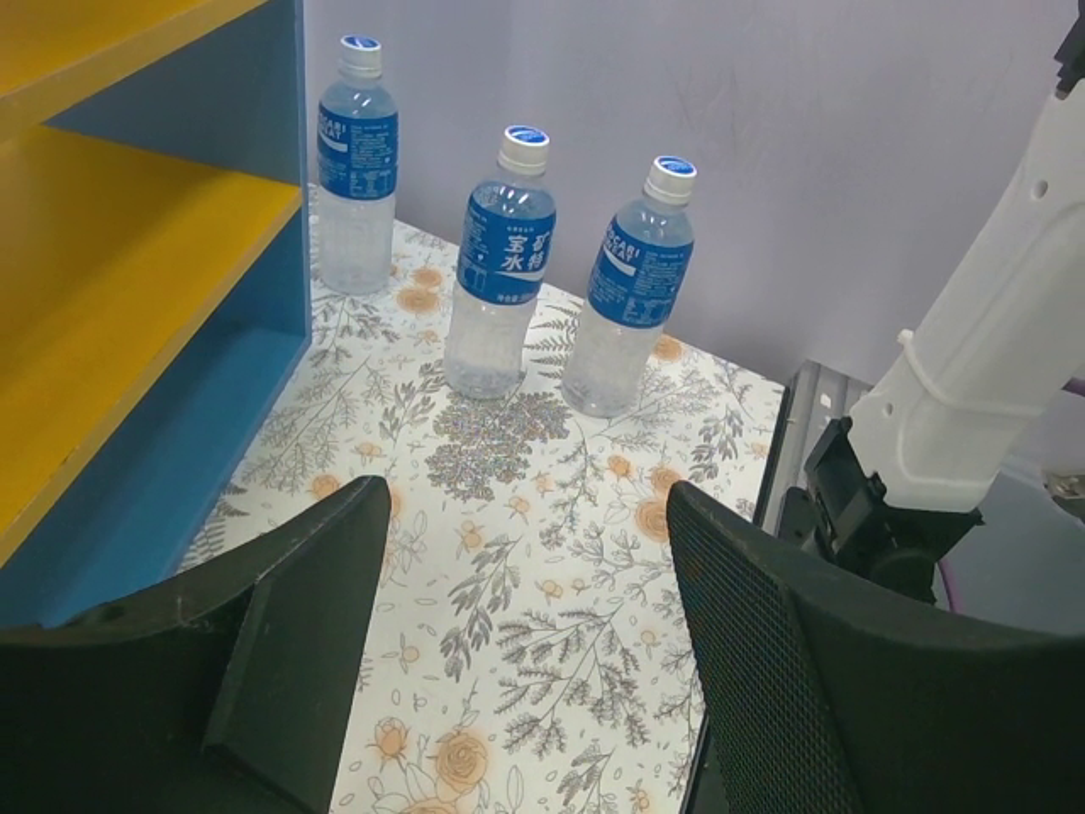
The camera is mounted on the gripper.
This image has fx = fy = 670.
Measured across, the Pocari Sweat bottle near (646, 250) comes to 2.5 inches.
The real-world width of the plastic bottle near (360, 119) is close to 2.4 inches.
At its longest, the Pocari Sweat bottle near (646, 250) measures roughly 8.3 inches.
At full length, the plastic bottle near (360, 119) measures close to 8.2 inches.
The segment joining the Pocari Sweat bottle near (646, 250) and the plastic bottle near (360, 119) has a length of 9.5 inches.
